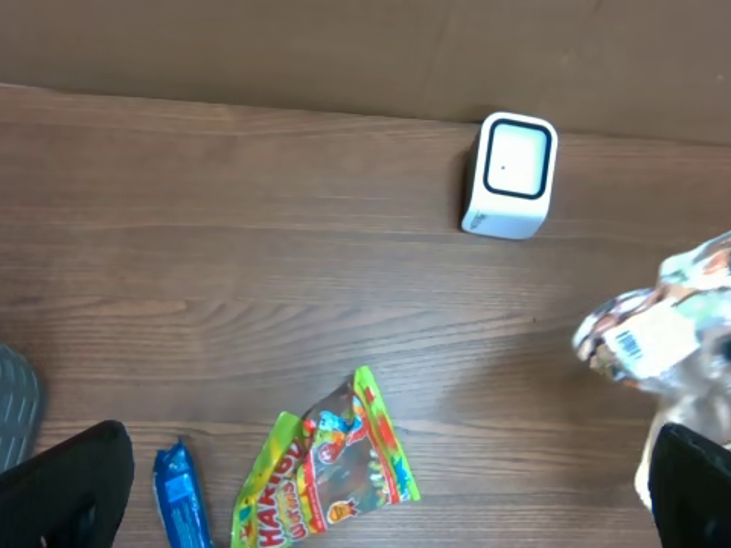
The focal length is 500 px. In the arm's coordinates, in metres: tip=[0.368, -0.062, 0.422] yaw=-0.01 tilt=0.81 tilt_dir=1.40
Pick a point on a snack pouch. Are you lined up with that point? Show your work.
Snack pouch: at (331, 472)
Going straight down, the gripper lands at: (314, 451)
Error right in the picture ≈ 0.016 m
Error up in the picture ≈ -0.018 m
Picture right, in the arm's axes = (cos(yaw), sin(yaw)) = (cos(-0.01), sin(-0.01)) = (1.000, -0.010)
Picture up, in the arm's axes = (-sin(yaw), cos(yaw)) = (0.010, 1.000)
Move = error right * picture right + error up * picture up = 0.016 * (1.000, -0.010) + (-0.018) * (0.010, 1.000) = (0.016, -0.018) m
Target = tip + move = (0.368, -0.062) + (0.016, -0.018) = (0.384, -0.080) m
Length of the move = sqrt(0.016^2 + (-0.018)^2) = 0.024 m
Lined up (within 0.02 m)? 0.024 >= 0.02, so no
